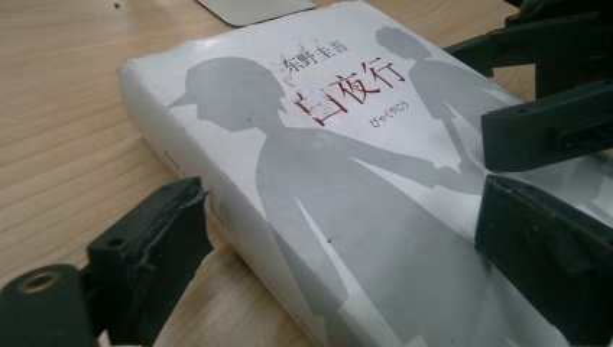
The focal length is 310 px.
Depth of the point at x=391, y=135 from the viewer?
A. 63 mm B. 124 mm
B. 124 mm
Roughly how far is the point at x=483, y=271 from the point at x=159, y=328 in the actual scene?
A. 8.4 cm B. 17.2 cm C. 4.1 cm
A. 8.4 cm
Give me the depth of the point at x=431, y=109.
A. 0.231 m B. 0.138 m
B. 0.138 m
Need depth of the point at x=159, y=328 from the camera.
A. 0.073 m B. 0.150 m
A. 0.073 m
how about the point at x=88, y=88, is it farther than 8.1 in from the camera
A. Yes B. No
B. No
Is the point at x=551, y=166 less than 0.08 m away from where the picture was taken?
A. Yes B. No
B. No
